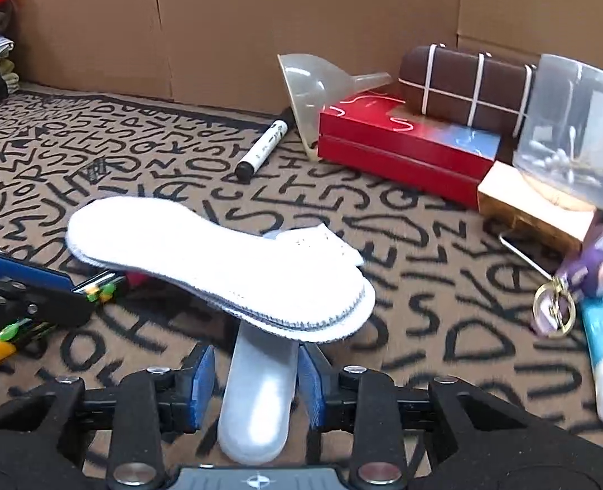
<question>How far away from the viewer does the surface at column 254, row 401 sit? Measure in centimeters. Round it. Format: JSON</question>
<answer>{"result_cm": 16}</answer>
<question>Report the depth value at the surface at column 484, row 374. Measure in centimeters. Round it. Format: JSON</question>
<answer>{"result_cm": 19}</answer>
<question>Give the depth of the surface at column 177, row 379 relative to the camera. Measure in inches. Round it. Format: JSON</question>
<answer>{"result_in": 4}</answer>
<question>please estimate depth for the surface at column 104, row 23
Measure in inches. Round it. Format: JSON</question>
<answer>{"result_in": 19}</answer>
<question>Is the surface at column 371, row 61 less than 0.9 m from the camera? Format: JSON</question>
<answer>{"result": true}</answer>
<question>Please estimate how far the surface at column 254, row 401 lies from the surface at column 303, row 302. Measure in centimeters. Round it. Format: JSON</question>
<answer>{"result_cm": 5}</answer>
